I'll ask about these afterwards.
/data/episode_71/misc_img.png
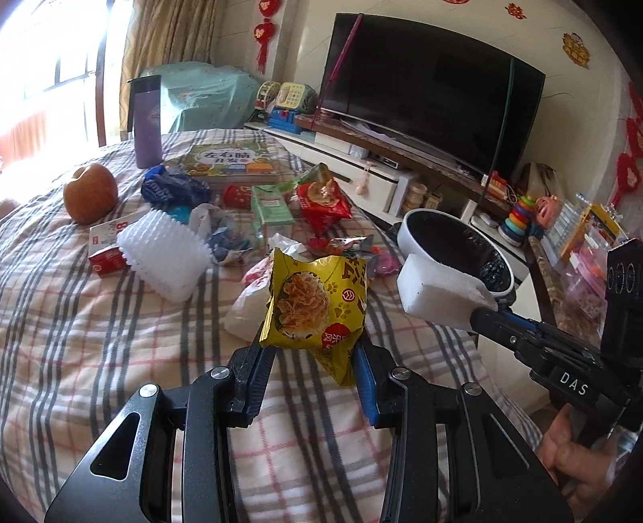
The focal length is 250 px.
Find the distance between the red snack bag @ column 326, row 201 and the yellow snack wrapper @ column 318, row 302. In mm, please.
about 231 mm
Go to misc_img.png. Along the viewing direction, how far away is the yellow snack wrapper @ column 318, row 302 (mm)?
about 103 mm
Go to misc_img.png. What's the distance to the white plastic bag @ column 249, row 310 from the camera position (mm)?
about 180 mm
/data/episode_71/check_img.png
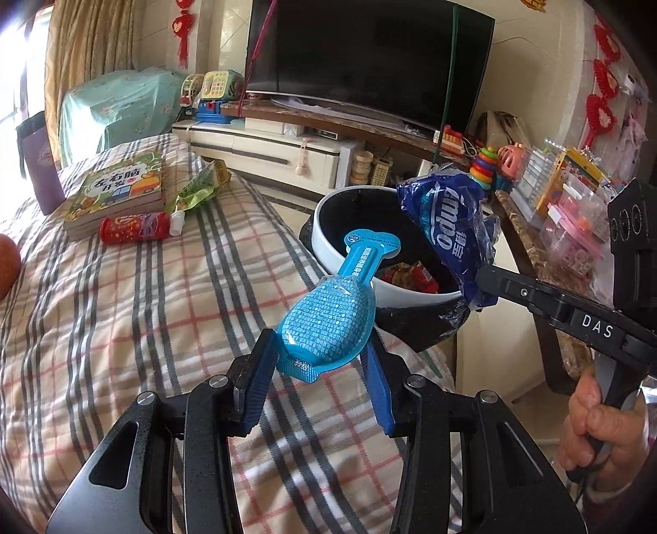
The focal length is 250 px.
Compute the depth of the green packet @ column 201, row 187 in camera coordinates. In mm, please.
about 303 mm
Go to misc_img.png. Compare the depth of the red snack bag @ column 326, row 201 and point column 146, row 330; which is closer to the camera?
point column 146, row 330
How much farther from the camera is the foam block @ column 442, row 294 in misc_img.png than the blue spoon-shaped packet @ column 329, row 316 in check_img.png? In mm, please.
34 mm
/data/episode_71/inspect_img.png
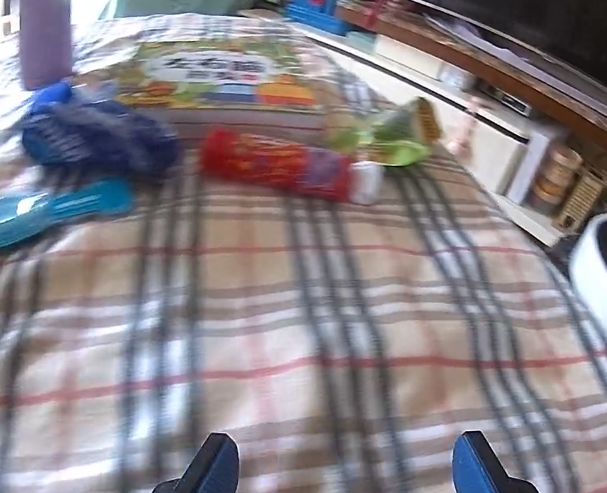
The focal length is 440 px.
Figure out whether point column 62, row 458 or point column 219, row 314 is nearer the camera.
point column 62, row 458
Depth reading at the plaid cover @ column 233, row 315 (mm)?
about 192 mm
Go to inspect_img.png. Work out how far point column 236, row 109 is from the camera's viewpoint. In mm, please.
about 300 mm
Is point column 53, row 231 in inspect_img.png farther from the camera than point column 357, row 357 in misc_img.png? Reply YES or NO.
YES
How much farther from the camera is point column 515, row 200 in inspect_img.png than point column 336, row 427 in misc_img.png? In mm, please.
996 mm
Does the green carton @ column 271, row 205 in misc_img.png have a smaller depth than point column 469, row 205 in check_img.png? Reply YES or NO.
NO
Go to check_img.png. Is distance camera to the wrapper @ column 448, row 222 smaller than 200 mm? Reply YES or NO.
YES
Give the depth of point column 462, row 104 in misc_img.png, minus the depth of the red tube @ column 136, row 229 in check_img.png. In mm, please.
638 mm
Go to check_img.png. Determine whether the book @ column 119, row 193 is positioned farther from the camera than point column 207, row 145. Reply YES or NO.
NO
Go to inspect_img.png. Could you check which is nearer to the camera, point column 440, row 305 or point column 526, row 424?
point column 526, row 424
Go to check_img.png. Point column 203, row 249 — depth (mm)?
about 242 mm
